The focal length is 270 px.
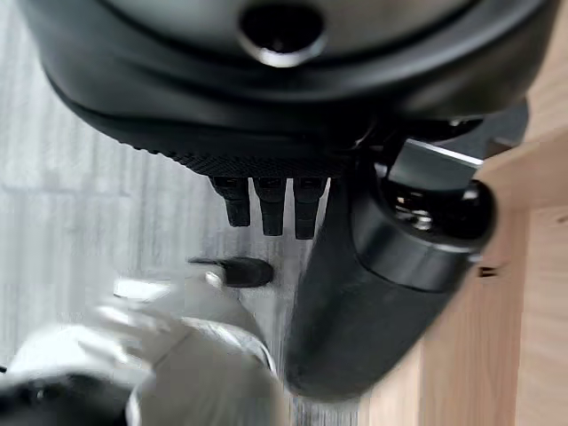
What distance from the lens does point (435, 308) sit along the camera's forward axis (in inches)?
2.72

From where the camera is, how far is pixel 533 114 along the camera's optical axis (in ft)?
0.638

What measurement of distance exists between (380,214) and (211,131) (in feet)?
0.135

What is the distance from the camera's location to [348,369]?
0.097 meters

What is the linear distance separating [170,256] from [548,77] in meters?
0.624

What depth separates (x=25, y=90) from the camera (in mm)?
562

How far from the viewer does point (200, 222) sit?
590mm

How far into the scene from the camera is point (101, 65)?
1.82 inches

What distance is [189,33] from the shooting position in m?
0.042

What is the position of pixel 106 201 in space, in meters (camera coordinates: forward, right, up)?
(0.575, -0.403, 0.049)

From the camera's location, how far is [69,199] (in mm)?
570

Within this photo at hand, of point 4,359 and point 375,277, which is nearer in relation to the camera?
point 375,277

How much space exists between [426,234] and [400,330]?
3.3 cm

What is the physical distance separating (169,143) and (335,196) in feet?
0.145

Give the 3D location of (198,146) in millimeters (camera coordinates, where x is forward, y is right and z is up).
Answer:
(63, -23, 18)

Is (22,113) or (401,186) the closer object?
(401,186)

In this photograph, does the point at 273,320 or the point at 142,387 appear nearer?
the point at 142,387
